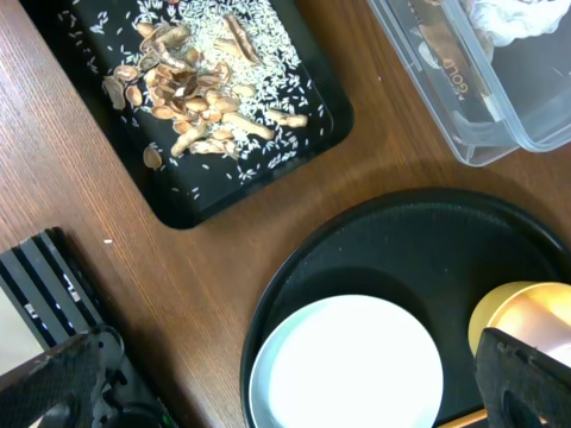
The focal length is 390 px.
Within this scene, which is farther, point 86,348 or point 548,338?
point 548,338

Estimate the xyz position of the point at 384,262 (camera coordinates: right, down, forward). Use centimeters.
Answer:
(9.7, 4.7, 37.4)

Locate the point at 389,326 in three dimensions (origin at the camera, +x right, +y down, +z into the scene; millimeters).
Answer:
(102, 110, 374)

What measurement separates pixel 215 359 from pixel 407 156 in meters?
0.270

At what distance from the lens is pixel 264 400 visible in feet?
1.230

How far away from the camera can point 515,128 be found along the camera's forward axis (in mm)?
266

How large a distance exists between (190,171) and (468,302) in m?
0.300

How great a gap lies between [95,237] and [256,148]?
0.169 m

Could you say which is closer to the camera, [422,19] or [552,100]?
[422,19]

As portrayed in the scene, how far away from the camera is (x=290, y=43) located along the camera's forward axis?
345 mm

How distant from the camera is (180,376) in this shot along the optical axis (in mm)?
375

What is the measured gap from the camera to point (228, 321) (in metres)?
0.372

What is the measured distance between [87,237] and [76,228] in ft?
0.039

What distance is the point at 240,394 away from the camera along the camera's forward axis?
0.373m

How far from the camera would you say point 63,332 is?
1.142 feet

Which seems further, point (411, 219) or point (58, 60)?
point (411, 219)

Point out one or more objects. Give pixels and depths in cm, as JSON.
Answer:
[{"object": "flat tray", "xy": [131, 125], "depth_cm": 34.5}, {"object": "bowl", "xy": [506, 309], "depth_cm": 34.4}, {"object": "round tray", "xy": [387, 238], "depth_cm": 37.2}, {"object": "scraps", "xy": [196, 89], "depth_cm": 34.1}, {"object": "plate", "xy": [345, 363], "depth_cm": 37.9}]

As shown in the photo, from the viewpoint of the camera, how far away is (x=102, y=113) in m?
0.335
